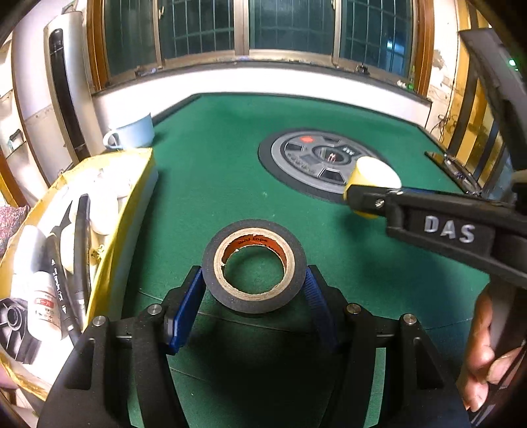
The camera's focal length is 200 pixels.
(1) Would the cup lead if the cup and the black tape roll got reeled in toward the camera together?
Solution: no
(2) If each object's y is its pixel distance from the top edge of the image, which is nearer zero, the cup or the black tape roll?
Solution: the cup
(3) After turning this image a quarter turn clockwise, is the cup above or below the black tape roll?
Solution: above
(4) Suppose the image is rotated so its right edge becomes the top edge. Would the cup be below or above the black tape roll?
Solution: below
